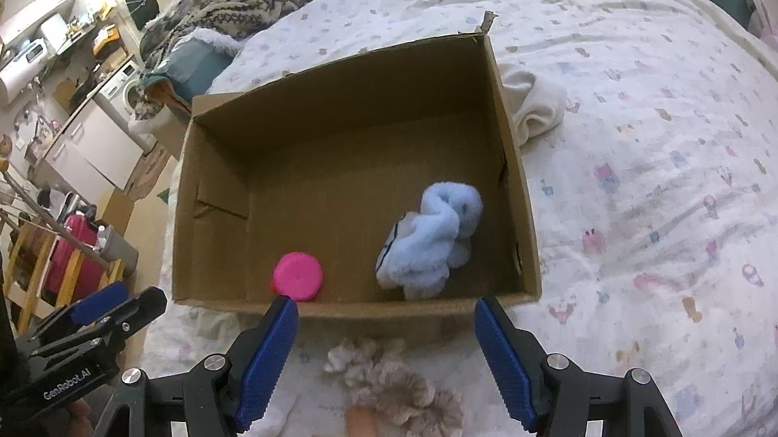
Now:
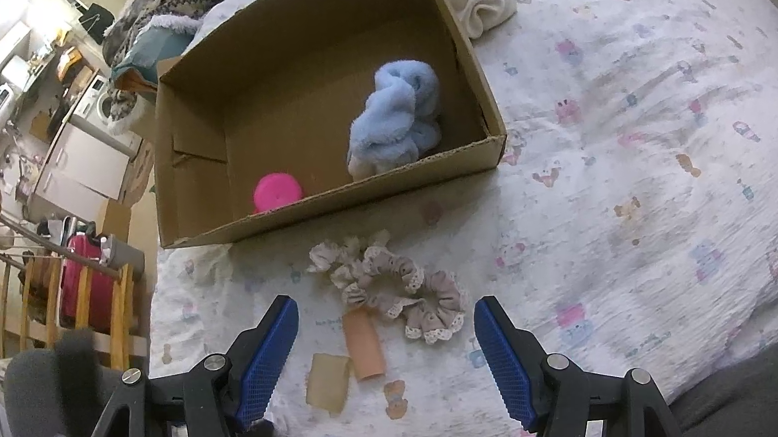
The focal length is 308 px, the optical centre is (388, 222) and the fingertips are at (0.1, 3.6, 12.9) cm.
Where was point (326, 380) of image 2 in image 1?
out of view
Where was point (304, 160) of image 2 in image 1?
[330, 244]
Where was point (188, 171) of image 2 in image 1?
[208, 224]
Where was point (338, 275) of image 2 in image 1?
[351, 376]
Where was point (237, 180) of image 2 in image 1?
[255, 240]
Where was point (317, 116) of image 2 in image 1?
[350, 201]
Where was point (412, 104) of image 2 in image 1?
[455, 235]
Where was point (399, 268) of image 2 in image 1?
[412, 385]
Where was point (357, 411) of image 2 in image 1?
out of view
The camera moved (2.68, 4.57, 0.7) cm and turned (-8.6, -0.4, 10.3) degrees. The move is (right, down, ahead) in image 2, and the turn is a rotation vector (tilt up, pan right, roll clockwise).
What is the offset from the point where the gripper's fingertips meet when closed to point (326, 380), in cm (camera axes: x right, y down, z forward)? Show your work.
Same point in image 1: out of view, so can't triangulate
Estimated depth ≈ 20.2 cm
Right of the camera ≈ -4.5 cm
Down from the camera ≈ 11.6 cm
Offset = (right, down, depth) − fingertips = (-4.5, 11.6, 20.2) − (0.1, 3.6, 12.9) = (-4.6, 8.0, 7.3) cm
Between the fingers? no
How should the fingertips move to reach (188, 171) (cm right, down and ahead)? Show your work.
Same point in image 1: (208, 224)
Lens distortion: too large to triangulate
Estimated depth ≈ 26.2 cm
Right of the camera ≈ -20.3 cm
Down from the camera ≈ -5.2 cm
Offset = (right, down, depth) − fingertips = (-20.3, -5.2, 26.2) − (0.1, 3.6, 12.9) = (-20.4, -8.8, 13.3) cm
Between the fingers? no
